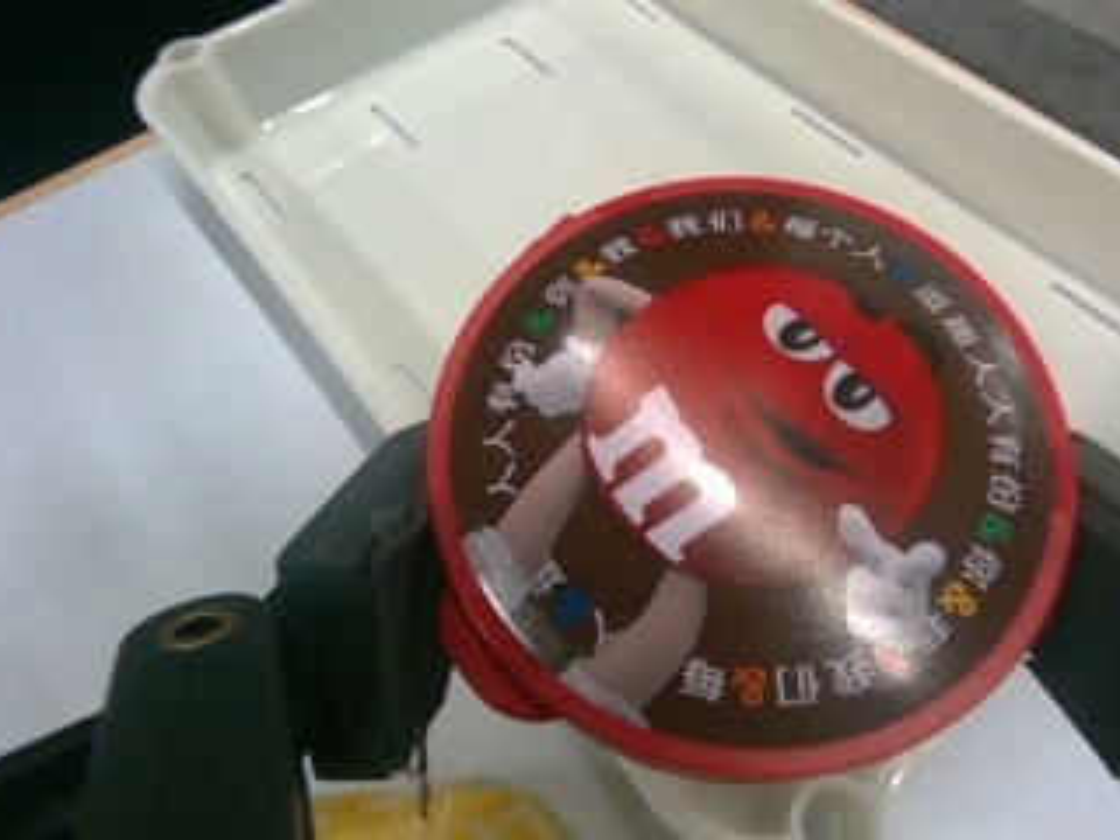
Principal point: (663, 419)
where is the red lid relative to the camera? answer as x, y, z in cm, using x right, y up, z backward.
=> 0.9, -0.7, -7.7
